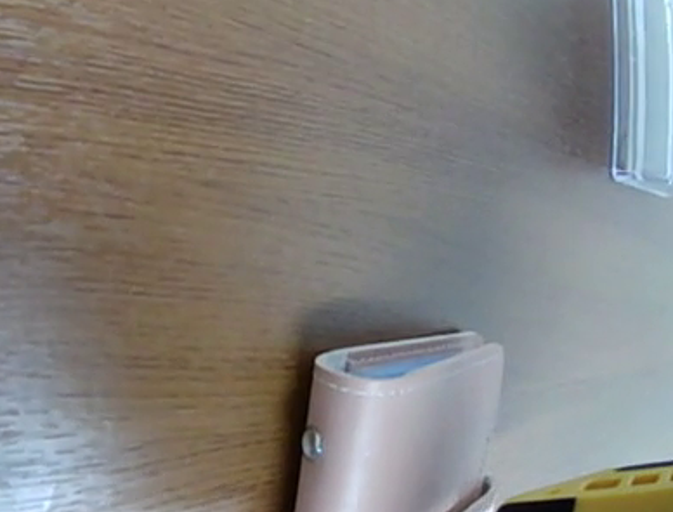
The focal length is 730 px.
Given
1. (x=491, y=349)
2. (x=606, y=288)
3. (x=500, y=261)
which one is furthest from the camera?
(x=606, y=288)

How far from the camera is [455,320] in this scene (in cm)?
19.5

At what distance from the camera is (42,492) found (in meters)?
0.106

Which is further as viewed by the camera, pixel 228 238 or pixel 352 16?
pixel 352 16

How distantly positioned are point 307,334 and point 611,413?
223 millimetres

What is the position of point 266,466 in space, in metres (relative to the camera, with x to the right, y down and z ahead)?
(-0.014, 0.043, 0.146)

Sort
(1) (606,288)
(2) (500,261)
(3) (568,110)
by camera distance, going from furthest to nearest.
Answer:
1. (1) (606,288)
2. (3) (568,110)
3. (2) (500,261)

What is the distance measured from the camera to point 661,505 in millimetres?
152

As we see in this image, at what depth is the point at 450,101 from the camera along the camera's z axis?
0.600 ft

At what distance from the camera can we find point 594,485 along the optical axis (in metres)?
0.168

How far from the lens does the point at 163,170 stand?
11.9 centimetres

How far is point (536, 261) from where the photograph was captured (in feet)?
0.759

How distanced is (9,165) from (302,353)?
74 mm

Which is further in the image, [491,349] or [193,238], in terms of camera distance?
[491,349]

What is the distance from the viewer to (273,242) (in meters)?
0.140

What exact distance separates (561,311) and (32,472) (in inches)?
7.75

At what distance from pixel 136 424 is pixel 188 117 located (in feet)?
0.176

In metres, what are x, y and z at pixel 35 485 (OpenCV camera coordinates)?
(-0.047, 0.036, 0.105)

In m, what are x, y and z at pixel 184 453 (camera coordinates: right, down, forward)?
(-0.027, 0.036, 0.129)

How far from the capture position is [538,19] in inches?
8.75

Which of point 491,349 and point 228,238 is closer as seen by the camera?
point 228,238

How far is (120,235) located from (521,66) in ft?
0.478

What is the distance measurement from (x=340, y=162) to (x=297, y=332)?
36 millimetres
